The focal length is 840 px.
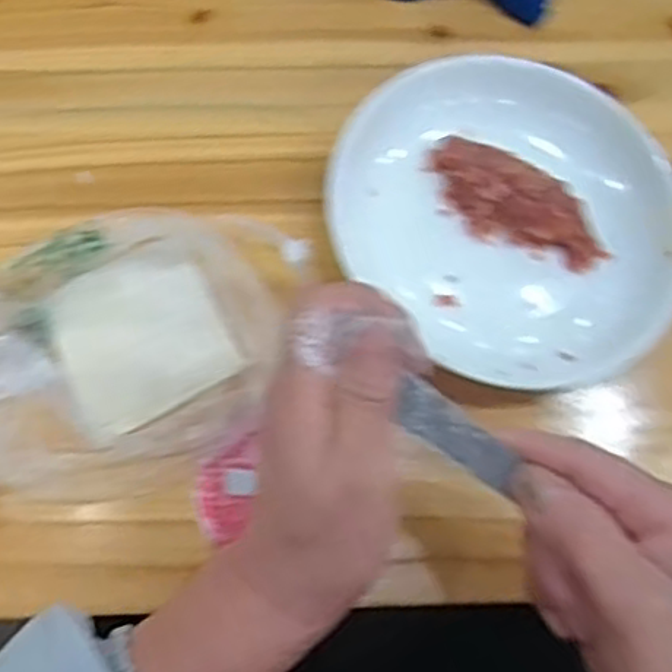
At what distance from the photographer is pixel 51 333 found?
1.316 ft

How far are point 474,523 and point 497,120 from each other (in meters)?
0.20

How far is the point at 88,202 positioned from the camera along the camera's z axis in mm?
432

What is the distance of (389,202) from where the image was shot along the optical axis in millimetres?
443

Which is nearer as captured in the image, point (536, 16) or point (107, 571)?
point (107, 571)

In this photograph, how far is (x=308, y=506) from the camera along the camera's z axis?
0.31 meters

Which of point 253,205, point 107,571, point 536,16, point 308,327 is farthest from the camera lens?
point 536,16

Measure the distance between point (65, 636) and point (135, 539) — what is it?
0.08 m

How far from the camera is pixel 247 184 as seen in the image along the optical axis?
0.44 meters

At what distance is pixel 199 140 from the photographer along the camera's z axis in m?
0.45

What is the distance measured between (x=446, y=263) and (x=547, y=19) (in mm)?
182

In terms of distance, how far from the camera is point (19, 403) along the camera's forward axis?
38.7cm

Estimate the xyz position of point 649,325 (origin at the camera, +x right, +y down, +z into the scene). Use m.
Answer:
(0.149, -0.008, 0.440)

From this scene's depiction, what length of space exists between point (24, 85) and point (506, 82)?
0.866 ft

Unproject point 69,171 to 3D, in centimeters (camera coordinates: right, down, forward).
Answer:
(-14.4, -8.8, 43.4)

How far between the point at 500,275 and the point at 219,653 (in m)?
0.23

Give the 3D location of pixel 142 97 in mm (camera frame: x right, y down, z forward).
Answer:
(-109, -135, 454)

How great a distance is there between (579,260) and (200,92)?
222 mm

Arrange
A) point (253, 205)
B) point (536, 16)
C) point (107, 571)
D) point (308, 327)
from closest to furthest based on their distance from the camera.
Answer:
point (308, 327)
point (107, 571)
point (253, 205)
point (536, 16)

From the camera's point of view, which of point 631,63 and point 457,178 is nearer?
point 457,178

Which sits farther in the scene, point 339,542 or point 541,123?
point 541,123

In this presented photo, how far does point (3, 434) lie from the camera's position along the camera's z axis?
1.244ft

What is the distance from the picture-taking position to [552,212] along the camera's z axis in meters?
0.44
